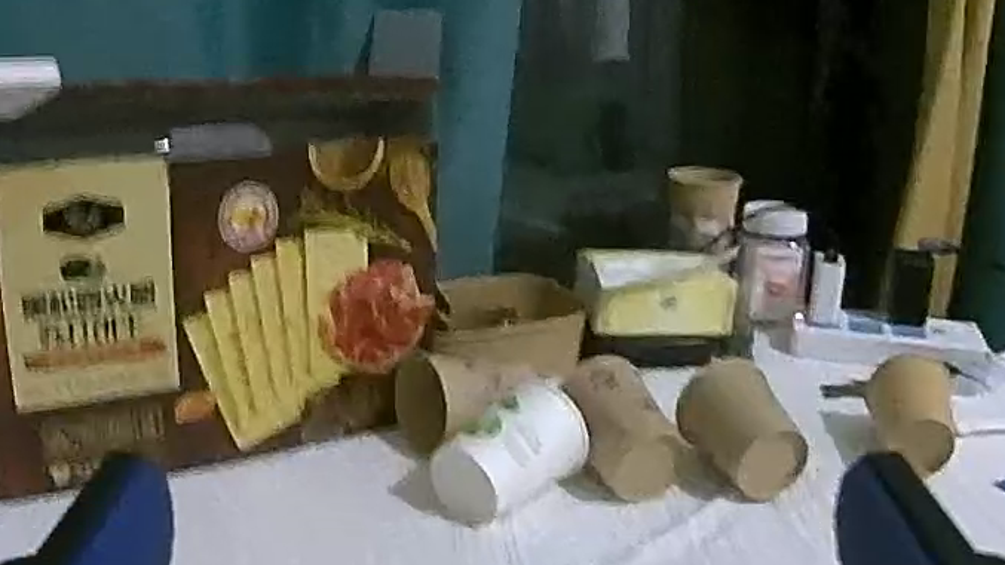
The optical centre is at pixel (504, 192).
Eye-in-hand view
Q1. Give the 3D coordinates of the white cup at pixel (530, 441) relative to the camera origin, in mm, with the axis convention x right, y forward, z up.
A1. (19, 549, -143)

